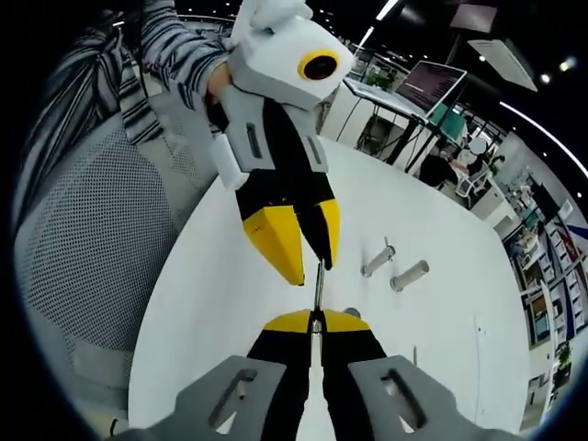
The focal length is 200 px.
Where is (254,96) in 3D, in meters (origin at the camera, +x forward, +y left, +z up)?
(0.106, 0.034, 0.085)

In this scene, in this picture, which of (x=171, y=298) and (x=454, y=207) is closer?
(x=171, y=298)

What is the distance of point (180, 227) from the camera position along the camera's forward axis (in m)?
0.251

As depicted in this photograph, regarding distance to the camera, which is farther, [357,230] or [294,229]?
[357,230]

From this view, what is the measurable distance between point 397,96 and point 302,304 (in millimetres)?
829

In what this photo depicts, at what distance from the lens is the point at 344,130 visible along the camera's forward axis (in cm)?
186.4

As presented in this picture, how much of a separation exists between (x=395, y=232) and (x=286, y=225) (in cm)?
30.2

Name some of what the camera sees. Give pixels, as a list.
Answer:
- cotter pin (319, 278)

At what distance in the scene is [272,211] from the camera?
98 mm

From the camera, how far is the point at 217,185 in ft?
0.934

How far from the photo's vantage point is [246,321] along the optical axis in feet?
0.596

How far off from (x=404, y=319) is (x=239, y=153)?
0.940 feet

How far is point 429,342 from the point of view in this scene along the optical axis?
0.216 m

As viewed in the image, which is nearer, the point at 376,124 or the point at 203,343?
the point at 203,343

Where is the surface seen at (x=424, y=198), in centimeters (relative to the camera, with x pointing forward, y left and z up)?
(48.0, -33.7, 7.4)

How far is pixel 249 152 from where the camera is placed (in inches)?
3.83

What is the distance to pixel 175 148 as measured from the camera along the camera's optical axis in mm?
224

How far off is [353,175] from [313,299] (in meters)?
0.299
